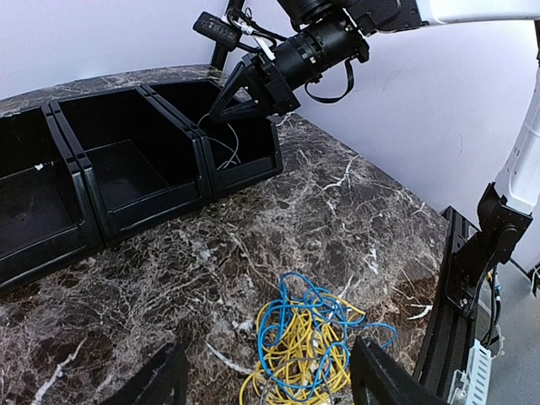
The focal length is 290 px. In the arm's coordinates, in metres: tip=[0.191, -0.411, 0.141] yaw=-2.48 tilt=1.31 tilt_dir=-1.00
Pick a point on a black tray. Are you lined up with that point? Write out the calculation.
Black tray: pixel (47, 224)
Spot straight below the gripper: below the picture
Offset right in the picture ≈ -0.184 m
Offset up in the picture ≈ 0.128 m
Picture right, in the arm's axes = (cos(yaw), sin(yaw)) = (cos(-2.48), sin(-2.48)) = (-0.789, -0.614)
Picture up, in the arm's axes = (-sin(yaw), cos(yaw)) = (0.614, -0.789)
Move = offset right * picture right + offset up * picture up = -0.184 * (-0.789, -0.614) + 0.128 * (0.614, -0.789) = (0.224, 0.012) m
Goal = tip + move = (0.191, -0.411) + (0.224, 0.012) = (0.415, -0.399) m
Length of the move = sqrt(0.224^2 + 0.012^2) = 0.224 m
Lined up (within 0.02 m)? 0.224 >= 0.02, so no
